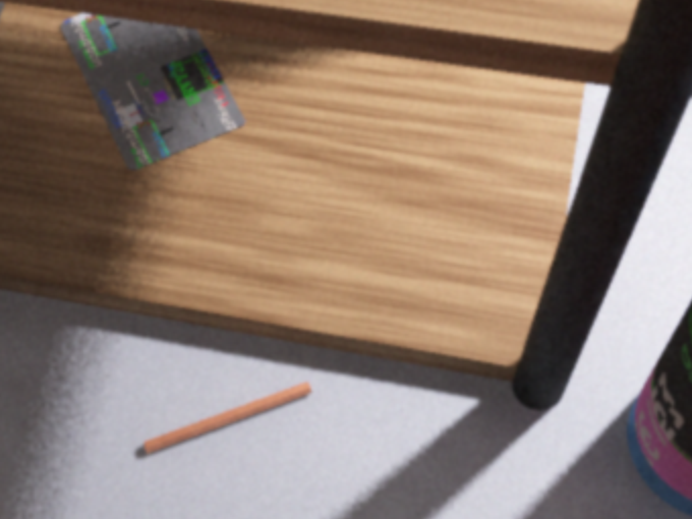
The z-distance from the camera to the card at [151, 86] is 0.585 metres.
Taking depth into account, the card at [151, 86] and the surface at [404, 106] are 0.108 metres apart.
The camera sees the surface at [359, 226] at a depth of 0.555 metres.
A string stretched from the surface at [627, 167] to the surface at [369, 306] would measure 0.178 metres.
